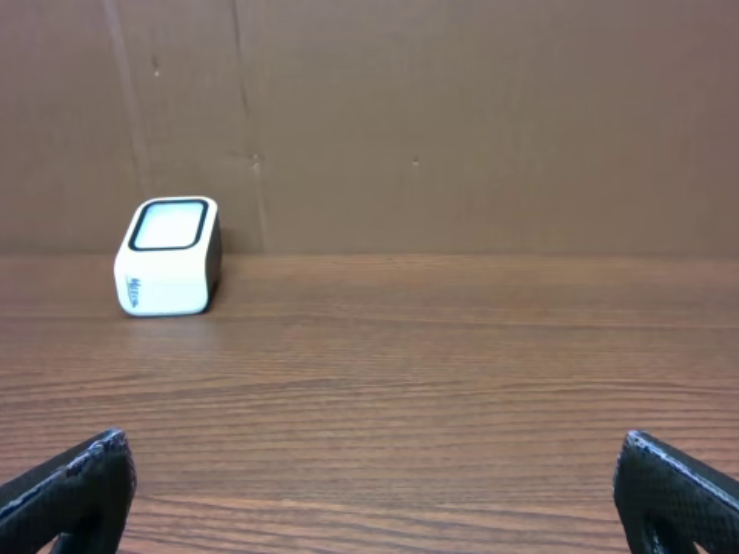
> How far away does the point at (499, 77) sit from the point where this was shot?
544 millimeters
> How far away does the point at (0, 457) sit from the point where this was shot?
339 millimeters
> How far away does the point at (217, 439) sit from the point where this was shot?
350 millimeters
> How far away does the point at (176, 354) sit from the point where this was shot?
447 millimeters
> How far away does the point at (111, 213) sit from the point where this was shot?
647 millimeters
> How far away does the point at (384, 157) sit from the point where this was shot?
592 millimeters
